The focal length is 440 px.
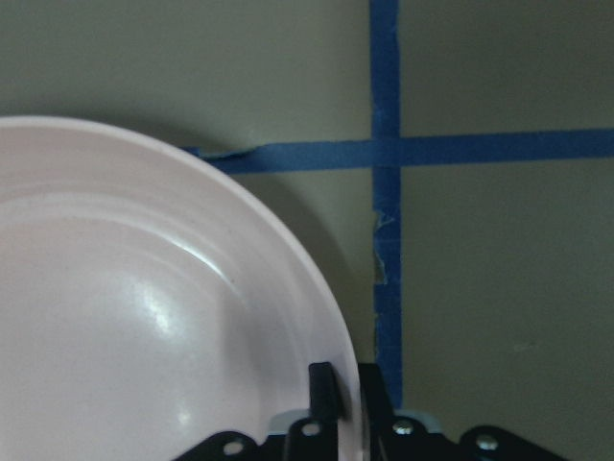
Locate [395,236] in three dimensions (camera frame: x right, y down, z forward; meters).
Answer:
(0.031, 0.003, 0.164)

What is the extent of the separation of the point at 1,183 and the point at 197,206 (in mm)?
62

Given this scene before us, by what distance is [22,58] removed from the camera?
15.0 cm

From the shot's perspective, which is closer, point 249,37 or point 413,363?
point 249,37

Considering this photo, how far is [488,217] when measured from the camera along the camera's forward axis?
16.4 cm

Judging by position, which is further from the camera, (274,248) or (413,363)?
(413,363)

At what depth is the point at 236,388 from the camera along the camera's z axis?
0.541 ft

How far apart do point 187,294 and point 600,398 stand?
16.6 cm

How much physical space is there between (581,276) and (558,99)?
0.067m

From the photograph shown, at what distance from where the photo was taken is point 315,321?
150 mm

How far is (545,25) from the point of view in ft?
0.502

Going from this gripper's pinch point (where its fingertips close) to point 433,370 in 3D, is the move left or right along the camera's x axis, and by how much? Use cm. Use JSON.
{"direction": "right", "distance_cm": 3.5}

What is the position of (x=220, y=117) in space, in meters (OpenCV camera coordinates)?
(-0.032, -0.039, 0.155)

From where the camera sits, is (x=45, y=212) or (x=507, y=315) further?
(x=507, y=315)

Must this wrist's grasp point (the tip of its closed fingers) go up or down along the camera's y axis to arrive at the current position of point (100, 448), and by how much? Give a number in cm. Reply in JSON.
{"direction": "down", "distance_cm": 2.3}

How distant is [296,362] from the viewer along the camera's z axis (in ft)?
0.519

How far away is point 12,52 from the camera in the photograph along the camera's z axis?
14.9 centimetres

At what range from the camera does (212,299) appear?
0.526 feet

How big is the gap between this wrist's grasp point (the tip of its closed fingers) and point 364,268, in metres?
0.045

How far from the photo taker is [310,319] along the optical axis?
0.151 m

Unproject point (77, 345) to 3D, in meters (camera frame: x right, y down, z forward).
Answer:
(-0.085, 0.042, 0.161)

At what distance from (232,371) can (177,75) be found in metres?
0.107

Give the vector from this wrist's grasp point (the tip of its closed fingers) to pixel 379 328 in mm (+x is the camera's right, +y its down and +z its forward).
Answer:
(14, -21, 9)

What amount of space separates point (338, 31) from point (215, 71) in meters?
0.044
